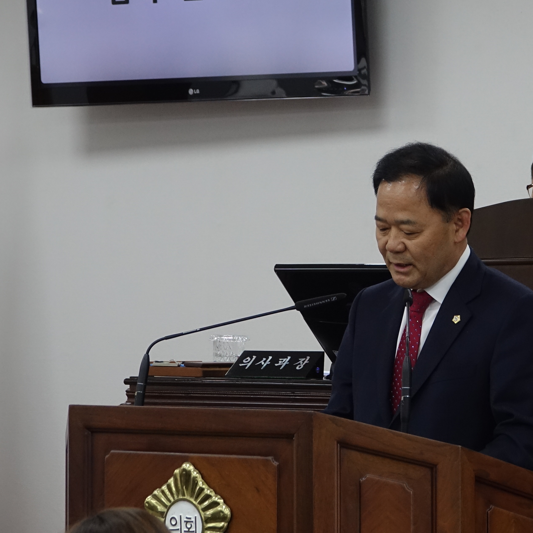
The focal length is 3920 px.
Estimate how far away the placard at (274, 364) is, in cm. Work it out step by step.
Edges: (231, 366), (323, 367)
True size ≈ 19.2 cm
Size in the image = √((323 - 231)² + (367 - 366)²) = 92 px
Depth = focal length · true size / size in the image = 3920 · 19.2 / 92 = 818.1 cm
